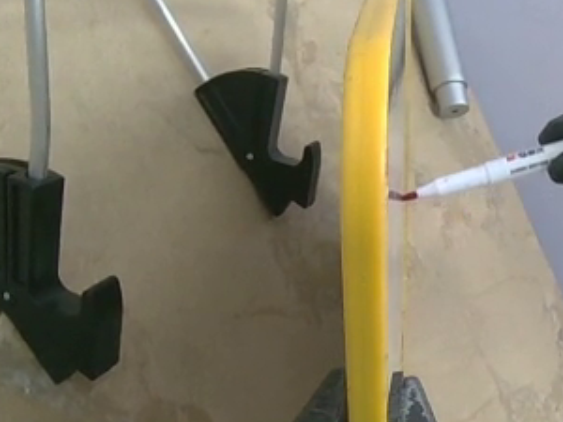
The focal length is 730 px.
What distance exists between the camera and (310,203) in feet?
1.185

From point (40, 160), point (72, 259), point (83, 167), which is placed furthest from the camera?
point (83, 167)

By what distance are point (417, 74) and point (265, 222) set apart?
289 mm

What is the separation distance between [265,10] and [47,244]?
256 millimetres

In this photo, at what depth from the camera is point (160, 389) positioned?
272 millimetres

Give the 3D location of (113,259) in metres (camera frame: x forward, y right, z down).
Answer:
(0.282, -0.060, 0.018)

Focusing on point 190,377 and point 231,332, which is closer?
point 190,377

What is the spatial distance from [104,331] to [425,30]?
17.70 inches

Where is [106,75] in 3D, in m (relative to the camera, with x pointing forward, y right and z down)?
(0.322, -0.070, -0.054)

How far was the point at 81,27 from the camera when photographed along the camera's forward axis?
323mm

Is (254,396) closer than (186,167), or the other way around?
(254,396)

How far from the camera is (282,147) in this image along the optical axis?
1.310 feet

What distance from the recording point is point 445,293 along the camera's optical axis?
0.476 metres

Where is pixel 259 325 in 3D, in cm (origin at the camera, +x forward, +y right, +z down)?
(32.6, -0.9, 5.1)

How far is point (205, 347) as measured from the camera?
0.972 feet

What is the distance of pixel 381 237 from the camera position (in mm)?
97

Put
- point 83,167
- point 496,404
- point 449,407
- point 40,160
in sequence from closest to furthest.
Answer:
point 40,160, point 83,167, point 449,407, point 496,404

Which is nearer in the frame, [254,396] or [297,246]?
[254,396]

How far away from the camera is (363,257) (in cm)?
9.8

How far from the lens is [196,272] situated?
311 mm

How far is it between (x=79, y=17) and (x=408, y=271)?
0.232 metres

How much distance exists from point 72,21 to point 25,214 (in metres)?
0.125

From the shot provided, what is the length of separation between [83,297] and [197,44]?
189mm
